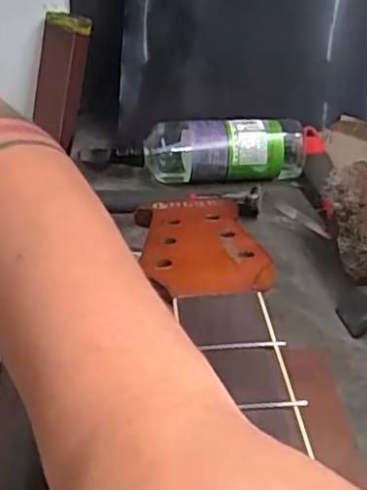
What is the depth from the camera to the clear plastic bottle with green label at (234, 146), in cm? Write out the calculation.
Edges: (143, 153), (303, 147)
Physical span parallel to the image plane: about 17.7 cm
Span in the image = sqrt((303 - 143)^2 + (153 - 147)^2) = 160 px
Focal length: about 650 px
Depth = focal length * physical span / span in the image = 650 * 17.7 / 160 = 71.9 cm
